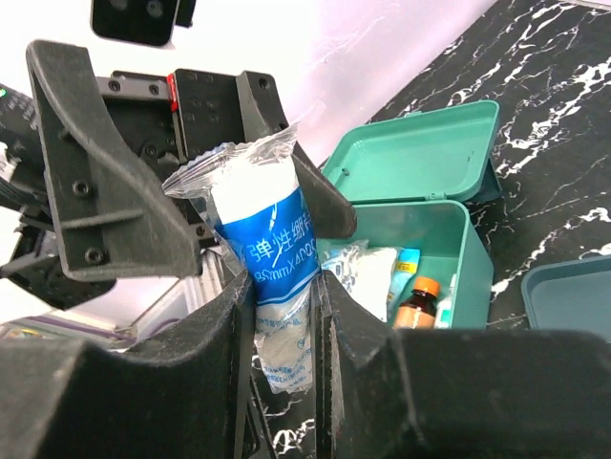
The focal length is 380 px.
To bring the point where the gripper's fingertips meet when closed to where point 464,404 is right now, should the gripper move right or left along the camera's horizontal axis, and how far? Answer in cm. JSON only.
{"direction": "right", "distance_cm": 2.1}

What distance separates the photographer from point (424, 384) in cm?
3.1

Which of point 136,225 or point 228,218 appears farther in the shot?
point 136,225

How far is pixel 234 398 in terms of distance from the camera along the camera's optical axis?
0.298 ft

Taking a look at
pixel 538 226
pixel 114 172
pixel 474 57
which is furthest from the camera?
pixel 474 57

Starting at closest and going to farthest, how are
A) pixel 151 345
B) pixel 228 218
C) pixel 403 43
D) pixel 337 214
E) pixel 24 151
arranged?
pixel 151 345, pixel 228 218, pixel 337 214, pixel 24 151, pixel 403 43

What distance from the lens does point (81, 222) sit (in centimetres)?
15.7

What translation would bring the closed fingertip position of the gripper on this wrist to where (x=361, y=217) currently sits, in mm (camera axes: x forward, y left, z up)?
(296, -73, 35)

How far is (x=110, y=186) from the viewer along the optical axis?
15.2 cm

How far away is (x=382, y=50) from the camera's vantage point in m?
0.641

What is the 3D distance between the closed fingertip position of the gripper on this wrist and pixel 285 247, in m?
0.030

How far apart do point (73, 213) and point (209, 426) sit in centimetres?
12.8

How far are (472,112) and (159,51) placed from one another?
0.428 metres

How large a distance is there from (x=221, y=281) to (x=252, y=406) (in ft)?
0.848

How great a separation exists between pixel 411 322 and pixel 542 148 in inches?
10.73

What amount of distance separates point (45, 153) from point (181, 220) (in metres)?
0.077

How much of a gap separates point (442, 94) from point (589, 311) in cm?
39.0

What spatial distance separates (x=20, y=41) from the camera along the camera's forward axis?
1.491 ft

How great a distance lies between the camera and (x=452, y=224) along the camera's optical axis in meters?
0.390

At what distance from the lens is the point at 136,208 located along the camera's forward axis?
138 mm

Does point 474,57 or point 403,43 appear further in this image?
point 403,43

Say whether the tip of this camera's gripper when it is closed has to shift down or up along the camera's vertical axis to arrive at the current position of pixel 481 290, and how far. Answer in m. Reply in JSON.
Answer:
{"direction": "down", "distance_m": 0.041}

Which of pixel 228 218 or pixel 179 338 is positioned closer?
pixel 179 338

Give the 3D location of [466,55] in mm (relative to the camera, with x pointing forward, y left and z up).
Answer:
(608, -262, 289)

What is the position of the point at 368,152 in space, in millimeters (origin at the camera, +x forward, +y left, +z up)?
(544, -89, 116)

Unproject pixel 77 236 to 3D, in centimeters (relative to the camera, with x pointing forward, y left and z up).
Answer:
(15.8, 9.7, -0.2)

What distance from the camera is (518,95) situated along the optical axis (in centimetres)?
51.4
